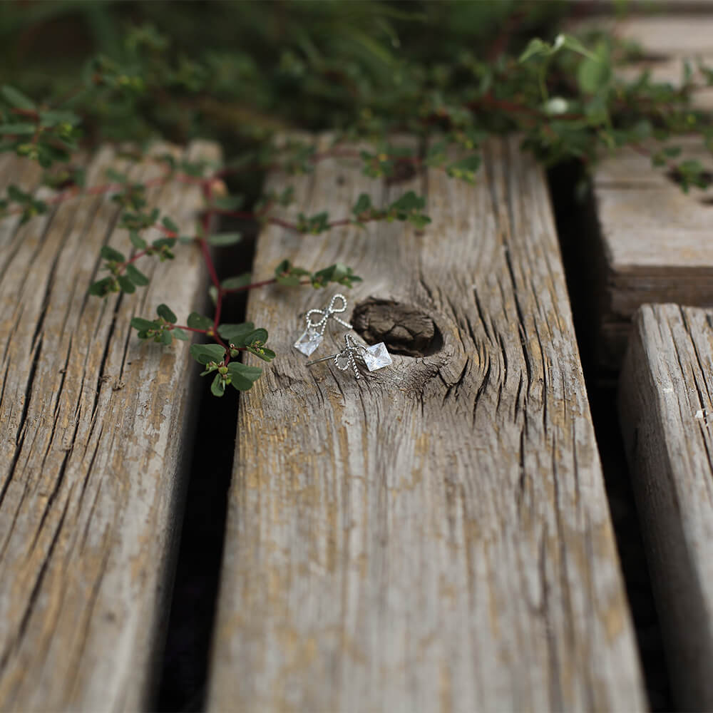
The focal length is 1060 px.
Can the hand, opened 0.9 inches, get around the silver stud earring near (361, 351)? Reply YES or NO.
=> YES
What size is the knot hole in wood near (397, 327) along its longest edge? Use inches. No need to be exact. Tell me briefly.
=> Maybe 1 inch.
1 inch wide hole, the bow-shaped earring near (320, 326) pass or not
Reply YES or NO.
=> YES
